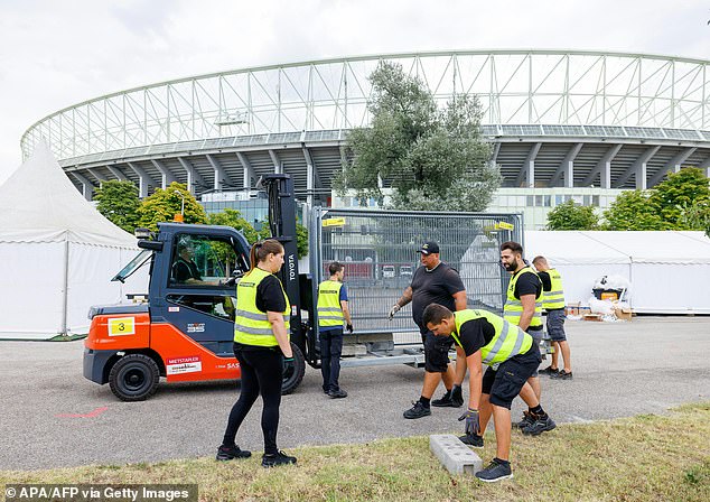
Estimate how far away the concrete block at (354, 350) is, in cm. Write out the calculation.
Edges: (342, 350), (366, 350)
Physical size ≈ 35.3 cm
Apparent size = 366 - 342 = 24 px
Focal length ≈ 480 px
Distance = focal length · physical size / apparent size = 480 · 35.3 / 24 = 706.0 cm
